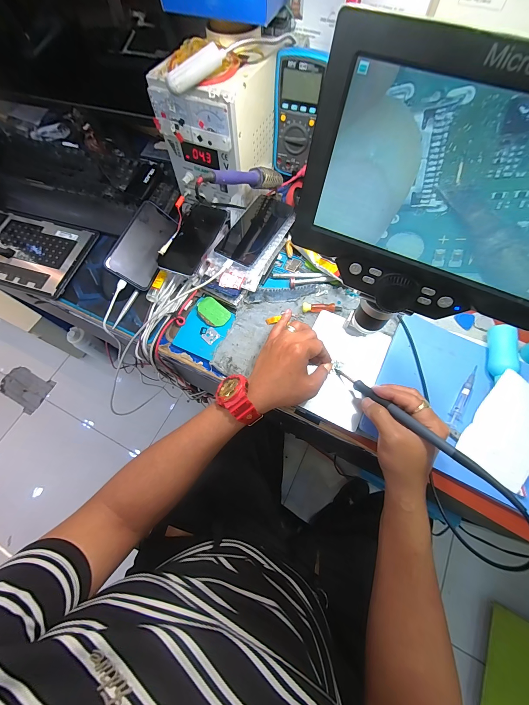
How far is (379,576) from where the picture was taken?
33.6 cm

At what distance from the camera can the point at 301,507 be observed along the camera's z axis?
3.419 feet

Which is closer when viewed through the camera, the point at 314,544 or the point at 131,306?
the point at 131,306

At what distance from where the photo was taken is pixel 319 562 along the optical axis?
518 millimetres

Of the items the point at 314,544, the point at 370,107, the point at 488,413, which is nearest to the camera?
the point at 370,107

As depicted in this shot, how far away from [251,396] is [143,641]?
239 millimetres

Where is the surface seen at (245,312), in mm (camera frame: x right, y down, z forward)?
(-32, -69, 467)

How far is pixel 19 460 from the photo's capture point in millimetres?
1268

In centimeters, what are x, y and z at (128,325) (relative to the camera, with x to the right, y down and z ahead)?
(-24.1, -4.8, 47.8)

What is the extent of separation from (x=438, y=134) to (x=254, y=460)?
583mm

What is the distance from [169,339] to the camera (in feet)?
1.520

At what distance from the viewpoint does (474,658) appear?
2.860 ft

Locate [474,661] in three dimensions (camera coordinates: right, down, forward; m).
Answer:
(0.677, 0.997, 0.869)

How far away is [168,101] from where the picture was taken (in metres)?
0.401

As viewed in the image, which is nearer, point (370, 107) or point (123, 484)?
point (370, 107)

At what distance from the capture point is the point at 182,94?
370mm

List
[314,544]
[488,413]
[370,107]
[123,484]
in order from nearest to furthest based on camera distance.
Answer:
1. [370,107]
2. [123,484]
3. [488,413]
4. [314,544]

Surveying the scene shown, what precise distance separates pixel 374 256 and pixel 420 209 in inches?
1.57

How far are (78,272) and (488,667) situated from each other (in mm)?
1585

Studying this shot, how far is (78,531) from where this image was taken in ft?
0.963

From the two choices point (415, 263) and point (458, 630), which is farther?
point (458, 630)

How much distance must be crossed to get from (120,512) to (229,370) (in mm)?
229

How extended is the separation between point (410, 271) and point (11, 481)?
1802 millimetres
